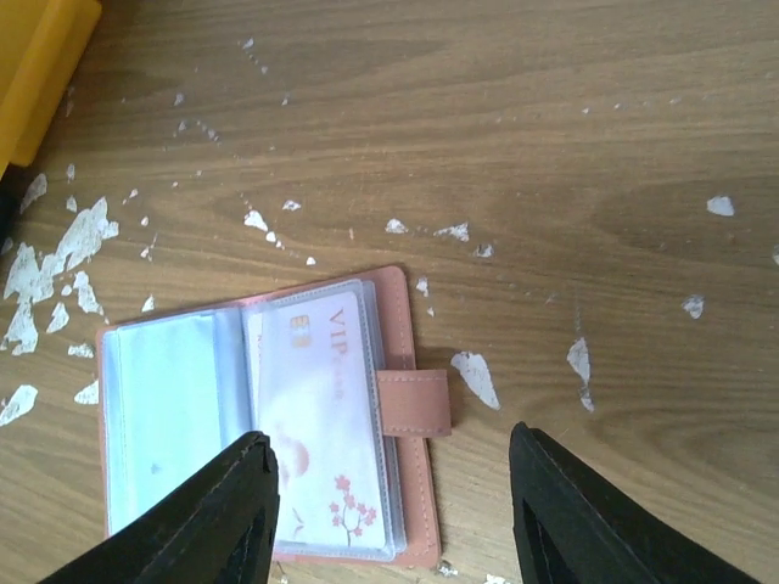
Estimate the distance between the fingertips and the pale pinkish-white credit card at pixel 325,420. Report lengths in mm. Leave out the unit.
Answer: 78
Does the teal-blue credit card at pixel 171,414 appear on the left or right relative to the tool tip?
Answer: left
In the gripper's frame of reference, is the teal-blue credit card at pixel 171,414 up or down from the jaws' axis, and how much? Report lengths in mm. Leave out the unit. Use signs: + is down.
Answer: 62
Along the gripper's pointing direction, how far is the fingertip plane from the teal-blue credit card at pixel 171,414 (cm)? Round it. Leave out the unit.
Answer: 9
